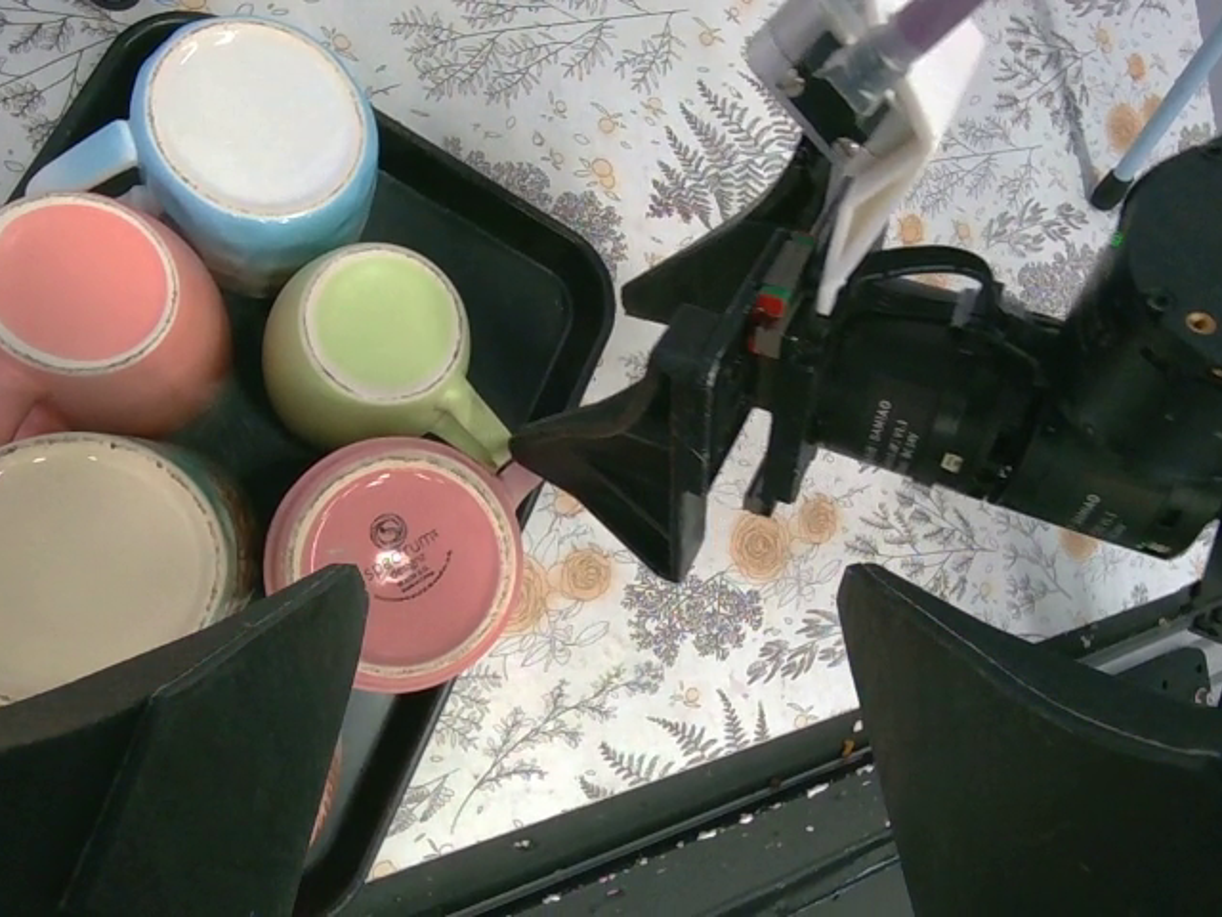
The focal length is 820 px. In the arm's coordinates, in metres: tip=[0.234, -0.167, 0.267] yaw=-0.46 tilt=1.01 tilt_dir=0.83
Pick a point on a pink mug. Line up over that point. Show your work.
Pink mug: pixel (398, 507)
Spot straight below the gripper: (441, 551)
Offset right in the image ≈ -0.015 m
Offset up in the image ≈ 0.015 m
Image right, in the arm's axes = (cos(yaw), sin(yaw)) = (cos(-0.46), sin(-0.46)) = (0.896, -0.444)
Image up, in the arm's axes = (-sin(yaw), cos(yaw)) = (0.444, 0.896)
Move = offset right × image right + offset up × image up = -0.015 × (0.896, -0.444) + 0.015 × (0.444, 0.896) = (-0.007, 0.020) m
Target = tip + move = (0.234, -0.167) + (-0.007, 0.020) = (0.227, -0.147) m
Length of the move = √((-0.007)² + 0.020²) = 0.021 m
Lined up before the move (within 0.02 m)? 0.021 ≥ 0.02, so no
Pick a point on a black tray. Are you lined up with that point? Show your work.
Black tray: pixel (522, 266)
Spot straight below the gripper: (441, 551)
Offset right in the image ≈ 0.061 m
Offset up in the image ≈ 0.141 m
Image right, in the arm's axes = (cos(yaw), sin(yaw)) = (cos(-0.46), sin(-0.46)) = (0.896, -0.444)
Image up, in the arm's axes = (-sin(yaw), cos(yaw)) = (0.444, 0.896)
Move = offset right × image right + offset up × image up = 0.061 × (0.896, -0.444) + 0.141 × (0.444, 0.896) = (0.117, 0.099) m
Target = tip + move = (0.234, -0.167) + (0.117, 0.099) = (0.351, -0.068) m
Length of the move = √(0.117² + 0.099²) = 0.153 m
Lined up (within 0.02 m)? 0.153 ≥ 0.02, so no
